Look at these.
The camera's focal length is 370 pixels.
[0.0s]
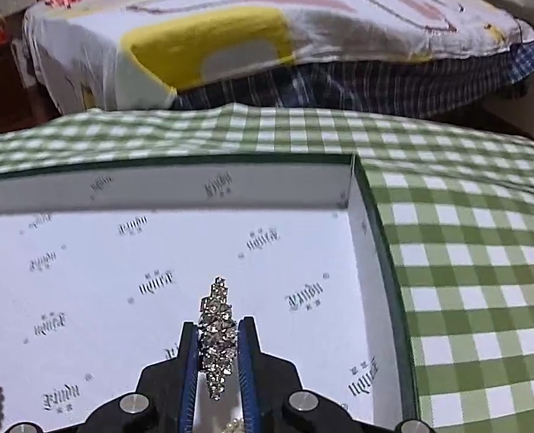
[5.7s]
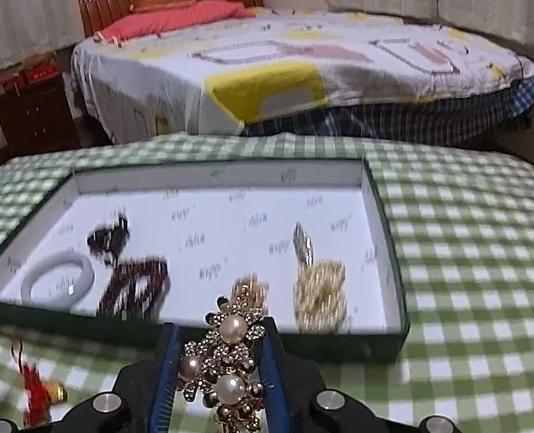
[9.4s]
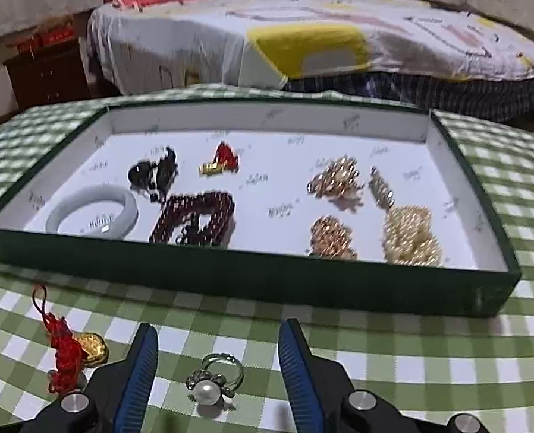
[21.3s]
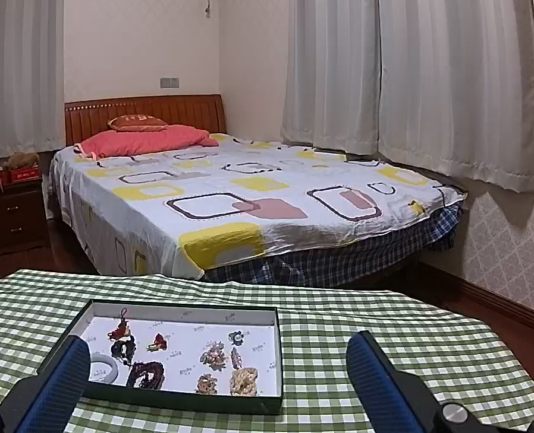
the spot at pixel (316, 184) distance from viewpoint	1.374 metres
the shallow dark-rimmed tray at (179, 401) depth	0.385 metres
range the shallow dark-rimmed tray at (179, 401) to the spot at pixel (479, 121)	1.635 metres
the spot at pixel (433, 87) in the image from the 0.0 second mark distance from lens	0.688 metres
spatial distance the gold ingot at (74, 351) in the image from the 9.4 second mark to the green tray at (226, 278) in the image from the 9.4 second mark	0.081 metres
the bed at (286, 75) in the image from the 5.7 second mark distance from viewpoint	0.574 metres
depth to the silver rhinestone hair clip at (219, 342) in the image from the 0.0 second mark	0.116 metres
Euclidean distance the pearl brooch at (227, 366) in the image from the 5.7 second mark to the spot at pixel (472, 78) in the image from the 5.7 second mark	1.077 metres
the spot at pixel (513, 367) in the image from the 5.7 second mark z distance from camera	0.181 metres
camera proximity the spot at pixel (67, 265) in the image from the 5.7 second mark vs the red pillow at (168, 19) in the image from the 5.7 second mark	the spot at pixel (67, 265) in the image from the 5.7 second mark
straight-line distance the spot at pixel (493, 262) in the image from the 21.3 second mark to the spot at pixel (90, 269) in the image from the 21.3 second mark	2.087 metres
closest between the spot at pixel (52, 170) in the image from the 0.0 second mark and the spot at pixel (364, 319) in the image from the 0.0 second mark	the spot at pixel (364, 319) in the image from the 0.0 second mark
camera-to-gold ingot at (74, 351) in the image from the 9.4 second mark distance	0.143 metres
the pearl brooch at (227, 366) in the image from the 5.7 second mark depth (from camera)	0.105 metres
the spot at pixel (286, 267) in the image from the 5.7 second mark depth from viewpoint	0.270 metres
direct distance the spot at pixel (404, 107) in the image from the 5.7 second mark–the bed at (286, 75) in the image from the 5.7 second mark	0.319 metres
